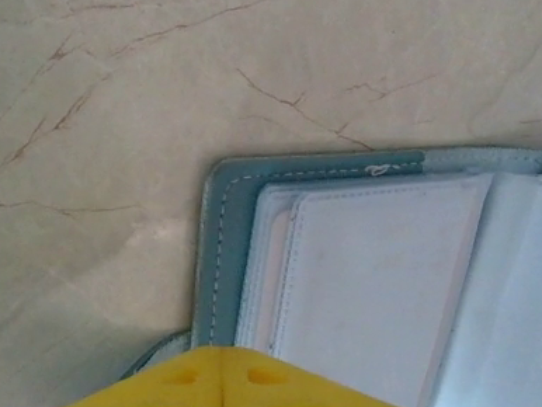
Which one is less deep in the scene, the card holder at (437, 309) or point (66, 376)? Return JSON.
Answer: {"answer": "point (66, 376)"}
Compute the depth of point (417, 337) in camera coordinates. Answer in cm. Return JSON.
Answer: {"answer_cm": 15.4}
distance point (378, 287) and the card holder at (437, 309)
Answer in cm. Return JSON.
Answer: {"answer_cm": 2.5}
